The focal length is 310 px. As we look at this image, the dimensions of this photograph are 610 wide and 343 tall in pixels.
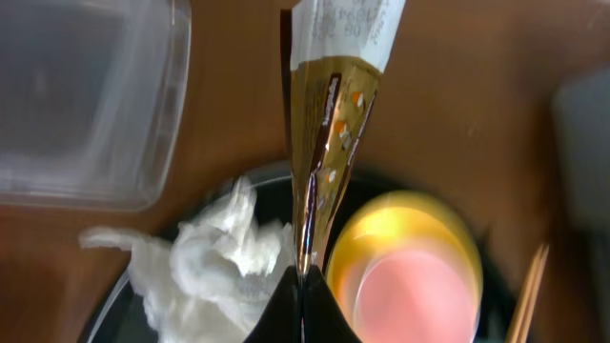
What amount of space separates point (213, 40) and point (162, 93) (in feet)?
0.249

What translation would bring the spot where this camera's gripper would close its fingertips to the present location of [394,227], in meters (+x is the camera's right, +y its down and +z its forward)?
(0.067, 0.007, 0.135)

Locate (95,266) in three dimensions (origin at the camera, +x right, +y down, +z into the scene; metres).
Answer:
(-0.158, 0.071, 0.230)

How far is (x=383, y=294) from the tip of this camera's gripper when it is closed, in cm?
10.3

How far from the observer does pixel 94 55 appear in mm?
262

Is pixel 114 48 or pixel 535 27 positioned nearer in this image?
pixel 114 48

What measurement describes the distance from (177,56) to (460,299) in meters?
0.299

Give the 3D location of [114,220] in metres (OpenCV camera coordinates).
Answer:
(-0.150, 0.038, 0.241)

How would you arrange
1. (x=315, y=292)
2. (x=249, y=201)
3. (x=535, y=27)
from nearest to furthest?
(x=315, y=292) < (x=249, y=201) < (x=535, y=27)

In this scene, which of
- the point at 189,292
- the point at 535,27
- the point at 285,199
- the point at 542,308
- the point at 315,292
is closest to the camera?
the point at 315,292

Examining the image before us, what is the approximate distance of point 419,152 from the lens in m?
0.318

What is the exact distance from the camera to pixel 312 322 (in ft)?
0.204

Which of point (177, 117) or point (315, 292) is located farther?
point (177, 117)

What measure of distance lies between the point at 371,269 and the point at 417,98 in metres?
0.221

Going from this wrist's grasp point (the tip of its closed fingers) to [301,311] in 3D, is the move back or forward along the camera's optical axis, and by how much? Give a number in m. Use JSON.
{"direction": "back", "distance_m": 0.025}

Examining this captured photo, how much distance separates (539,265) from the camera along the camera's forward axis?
313 mm

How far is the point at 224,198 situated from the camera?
0.248 metres

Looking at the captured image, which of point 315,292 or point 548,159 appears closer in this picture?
point 315,292

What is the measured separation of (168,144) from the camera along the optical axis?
0.262 metres

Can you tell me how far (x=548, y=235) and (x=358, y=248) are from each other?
0.808 feet

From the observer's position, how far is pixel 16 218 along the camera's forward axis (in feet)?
0.744

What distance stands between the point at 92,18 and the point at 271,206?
0.739 feet

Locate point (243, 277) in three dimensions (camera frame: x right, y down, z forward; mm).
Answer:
(-46, 78, 228)

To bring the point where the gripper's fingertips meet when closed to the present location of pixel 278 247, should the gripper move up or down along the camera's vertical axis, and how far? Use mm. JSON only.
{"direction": "down", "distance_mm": 27}

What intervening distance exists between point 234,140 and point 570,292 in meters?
0.368

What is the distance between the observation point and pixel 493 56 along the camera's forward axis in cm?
37.7

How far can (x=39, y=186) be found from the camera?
9.12 inches
